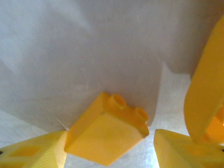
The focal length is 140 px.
* **claw tip to the yellow lego at (105,138) distance:** 0.8 in
